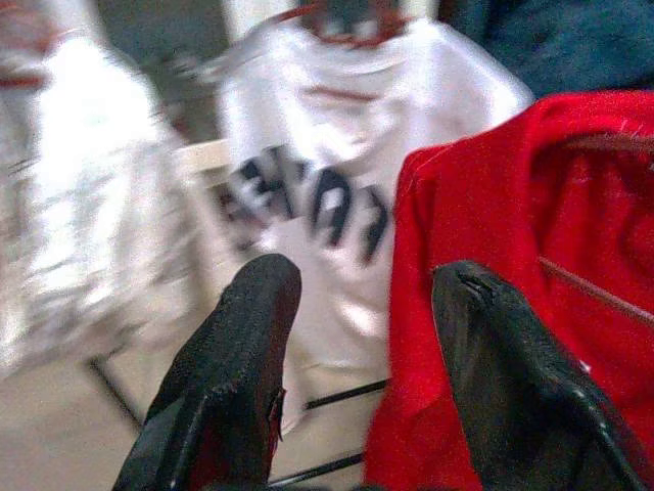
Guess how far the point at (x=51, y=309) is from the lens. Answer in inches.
12.6in.
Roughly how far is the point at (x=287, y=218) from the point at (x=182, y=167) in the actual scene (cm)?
23.9cm.
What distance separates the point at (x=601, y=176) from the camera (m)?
0.230m.
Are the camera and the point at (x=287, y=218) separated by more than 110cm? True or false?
False.
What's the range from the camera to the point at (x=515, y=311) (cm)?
7.2cm.
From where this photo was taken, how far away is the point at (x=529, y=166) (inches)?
9.1in.
